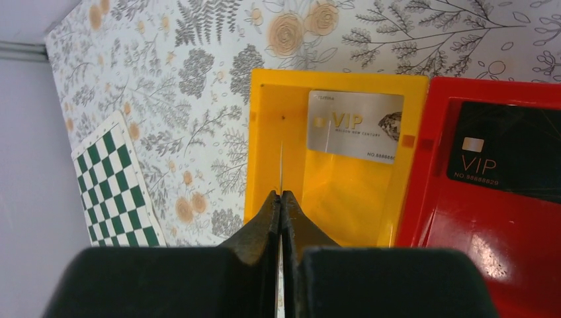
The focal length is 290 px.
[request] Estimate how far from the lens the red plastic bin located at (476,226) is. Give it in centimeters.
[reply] 20.8 cm
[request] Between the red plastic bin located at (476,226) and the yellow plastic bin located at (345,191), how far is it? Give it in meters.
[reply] 0.104 m
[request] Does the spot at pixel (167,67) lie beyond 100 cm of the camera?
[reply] No
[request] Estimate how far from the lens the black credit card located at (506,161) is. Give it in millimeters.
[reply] 176 mm
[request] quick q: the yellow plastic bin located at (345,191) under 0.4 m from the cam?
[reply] Yes
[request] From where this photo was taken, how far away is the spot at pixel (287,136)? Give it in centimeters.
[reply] 24.7 cm
